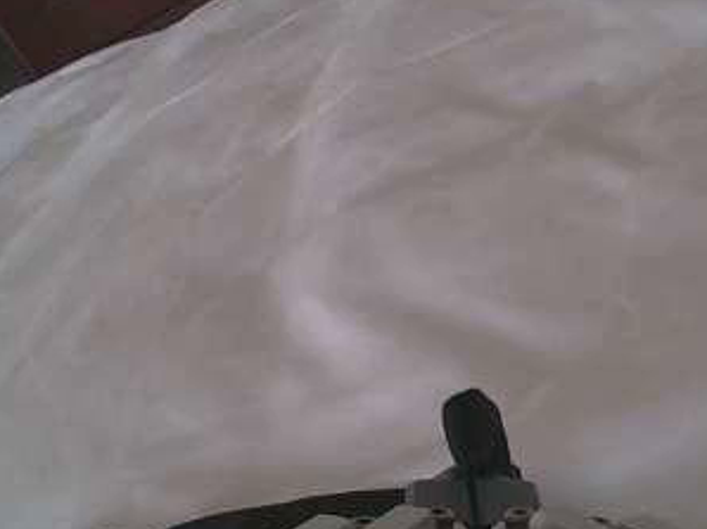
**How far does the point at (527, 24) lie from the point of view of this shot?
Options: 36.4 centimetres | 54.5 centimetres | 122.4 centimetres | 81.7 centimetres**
54.5 centimetres

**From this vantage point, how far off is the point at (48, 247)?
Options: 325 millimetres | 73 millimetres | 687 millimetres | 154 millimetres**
687 millimetres

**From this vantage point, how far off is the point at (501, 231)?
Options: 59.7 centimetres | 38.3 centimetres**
38.3 centimetres

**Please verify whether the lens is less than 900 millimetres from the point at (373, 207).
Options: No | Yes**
Yes

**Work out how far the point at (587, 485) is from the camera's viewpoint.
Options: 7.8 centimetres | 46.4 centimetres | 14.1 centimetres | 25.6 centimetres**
25.6 centimetres

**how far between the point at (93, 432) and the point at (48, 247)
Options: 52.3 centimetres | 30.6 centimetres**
30.6 centimetres

